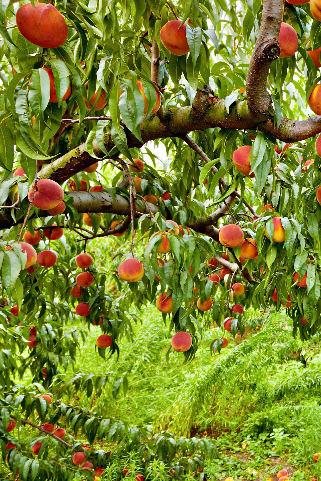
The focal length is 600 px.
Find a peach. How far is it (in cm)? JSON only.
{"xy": [42, 25], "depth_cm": 81.3}
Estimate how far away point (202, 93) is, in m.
1.14
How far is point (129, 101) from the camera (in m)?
0.92
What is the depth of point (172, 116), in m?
1.21
